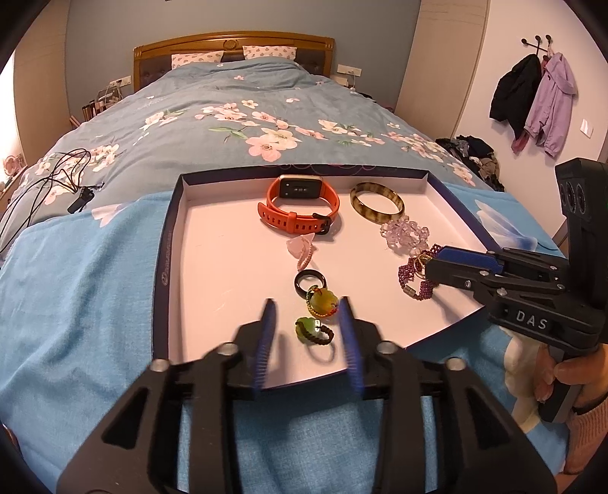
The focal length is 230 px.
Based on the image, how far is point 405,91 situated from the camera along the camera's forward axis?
6.335 ft

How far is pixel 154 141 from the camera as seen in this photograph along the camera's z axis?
38.6 cm

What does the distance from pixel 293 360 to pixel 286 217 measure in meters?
0.107

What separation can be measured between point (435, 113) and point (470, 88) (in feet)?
1.568

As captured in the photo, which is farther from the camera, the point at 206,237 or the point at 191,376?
the point at 206,237

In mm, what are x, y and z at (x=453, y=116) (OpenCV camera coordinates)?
(1238, -1081, 1460)

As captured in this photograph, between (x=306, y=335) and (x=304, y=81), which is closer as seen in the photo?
(x=306, y=335)

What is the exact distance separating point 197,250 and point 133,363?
99 mm

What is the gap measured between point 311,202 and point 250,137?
0.294 meters

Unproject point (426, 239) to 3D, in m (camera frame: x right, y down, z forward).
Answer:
(0.112, -0.005, 0.200)

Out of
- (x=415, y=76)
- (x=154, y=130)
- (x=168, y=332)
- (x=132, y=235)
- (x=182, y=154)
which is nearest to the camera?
(x=168, y=332)

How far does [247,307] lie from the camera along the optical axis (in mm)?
144

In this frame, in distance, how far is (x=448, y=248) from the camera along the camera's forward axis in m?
0.174

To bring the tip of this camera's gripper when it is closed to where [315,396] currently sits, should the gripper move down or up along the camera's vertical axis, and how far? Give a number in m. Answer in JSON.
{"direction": "down", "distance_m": 0.051}

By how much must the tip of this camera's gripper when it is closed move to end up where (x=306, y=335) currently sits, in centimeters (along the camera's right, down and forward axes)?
(0.0, 1.8, 0.0)

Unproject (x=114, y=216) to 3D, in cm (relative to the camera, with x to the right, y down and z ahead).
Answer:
(-19.1, -2.8, 17.4)

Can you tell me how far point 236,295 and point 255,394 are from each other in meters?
0.092

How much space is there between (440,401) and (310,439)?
77 millimetres

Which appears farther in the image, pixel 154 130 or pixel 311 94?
pixel 311 94

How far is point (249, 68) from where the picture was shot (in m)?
1.293

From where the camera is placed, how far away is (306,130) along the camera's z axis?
587 mm

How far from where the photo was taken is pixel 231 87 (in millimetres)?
924

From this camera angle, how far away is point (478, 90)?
3.720ft

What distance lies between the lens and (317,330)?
131 mm

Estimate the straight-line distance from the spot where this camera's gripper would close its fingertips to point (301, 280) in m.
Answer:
0.036

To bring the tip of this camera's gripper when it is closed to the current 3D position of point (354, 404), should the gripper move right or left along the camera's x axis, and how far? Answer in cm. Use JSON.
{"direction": "right", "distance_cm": 2.8}

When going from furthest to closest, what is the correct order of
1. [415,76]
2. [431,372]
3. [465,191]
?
[415,76] > [465,191] > [431,372]
